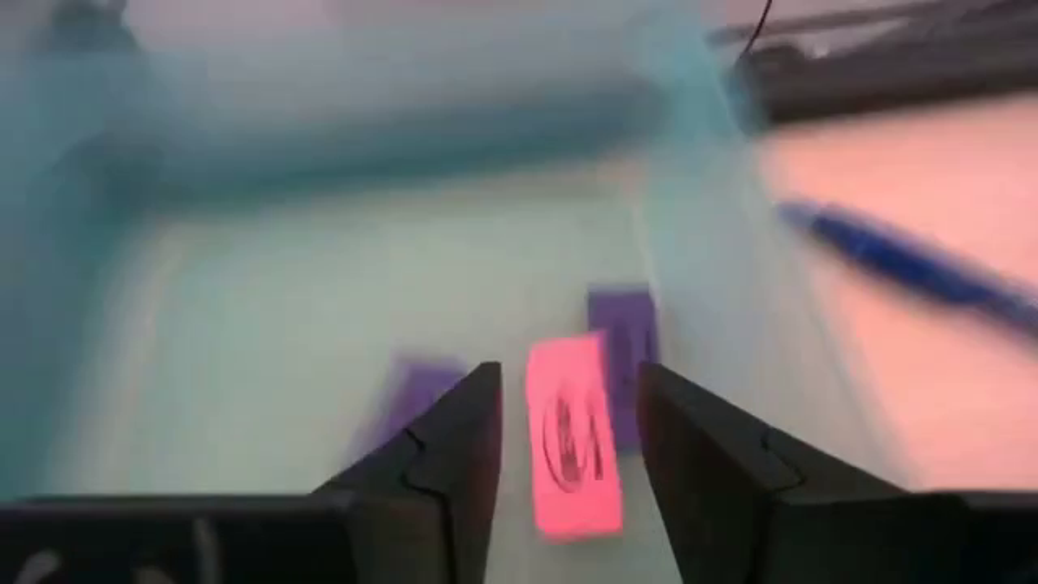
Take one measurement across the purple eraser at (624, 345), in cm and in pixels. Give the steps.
Physical span: about 4.7 cm
Edges: (618, 289), (635, 446)
Span in the image = sqrt((635 - 618)^2 + (446 - 289)^2) = 158 px
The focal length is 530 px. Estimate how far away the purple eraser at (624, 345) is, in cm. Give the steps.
Distance = focal length * physical span / span in the image = 530 * 4.7 / 158 = 15.8 cm
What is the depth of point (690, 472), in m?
0.08
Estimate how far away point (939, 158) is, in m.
0.19
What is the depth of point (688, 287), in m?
0.17
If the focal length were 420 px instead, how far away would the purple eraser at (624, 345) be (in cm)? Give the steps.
Distance = focal length * physical span / span in the image = 420 * 4.7 / 158 = 12.5 cm
